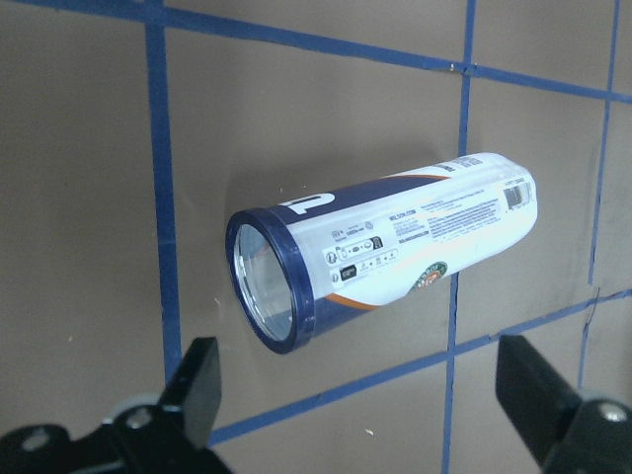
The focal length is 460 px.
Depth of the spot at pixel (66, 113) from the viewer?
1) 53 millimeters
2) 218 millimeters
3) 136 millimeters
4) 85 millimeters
2
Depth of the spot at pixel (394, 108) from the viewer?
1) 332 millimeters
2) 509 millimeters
1
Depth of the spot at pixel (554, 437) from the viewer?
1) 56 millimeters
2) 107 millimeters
2
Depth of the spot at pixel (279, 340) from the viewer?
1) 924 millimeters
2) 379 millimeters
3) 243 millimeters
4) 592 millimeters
3
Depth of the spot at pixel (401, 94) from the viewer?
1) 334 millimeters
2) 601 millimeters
1
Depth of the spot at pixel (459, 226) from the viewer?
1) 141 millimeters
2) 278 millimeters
2
